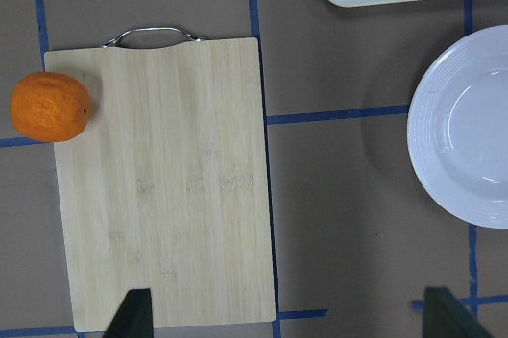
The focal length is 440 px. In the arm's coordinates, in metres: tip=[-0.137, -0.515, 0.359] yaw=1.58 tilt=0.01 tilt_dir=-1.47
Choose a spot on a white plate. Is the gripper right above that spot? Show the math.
White plate: pixel (480, 126)
Going straight down, the gripper lands at: (264, 156)
Offset right in the picture ≈ 0.249 m
Offset up in the picture ≈ 0.033 m
Picture right, in the arm's axes = (cos(yaw), sin(yaw)) = (cos(1.58), sin(1.58)) = (-0.009, 1.000)
Picture up, in the arm's axes = (-sin(yaw), cos(yaw)) = (-1.000, -0.009)
Move = offset right · picture right + offset up · picture up = 0.249 · (-0.009, 1.000) + 0.033 · (-1.000, -0.009) = (-0.035, 0.249) m
Target = tip + move = (-0.137, -0.515) + (-0.035, 0.249) = (-0.172, -0.266) m
Distance to move = √((-0.035)² + 0.249²) = 0.251 m
Lined up (within 0.02 m)? 0.251 ≥ 0.02, so no
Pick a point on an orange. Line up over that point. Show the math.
Orange: pixel (51, 104)
Going straight down, the gripper lands at: (264, 156)
Offset right in the picture ≈ -0.210 m
Offset up in the picture ≈ 0.065 m
Picture right, in the arm's axes = (cos(yaw), sin(yaw)) = (cos(1.58), sin(1.58)) = (-0.009, 1.000)
Picture up, in the arm's axes = (-sin(yaw), cos(yaw)) = (-1.000, -0.009)
Move = offset right · picture right + offset up · picture up = -0.210 · (-0.009, 1.000) + 0.065 · (-1.000, -0.009) = (-0.063, -0.211) m
Target = tip + move = (-0.137, -0.515) + (-0.063, -0.211) = (-0.200, -0.726) m
Distance to move = √((-0.063)² + (-0.211)²) = 0.220 m
Lined up before the move (within 0.02 m)? 0.220 ≥ 0.02, so no
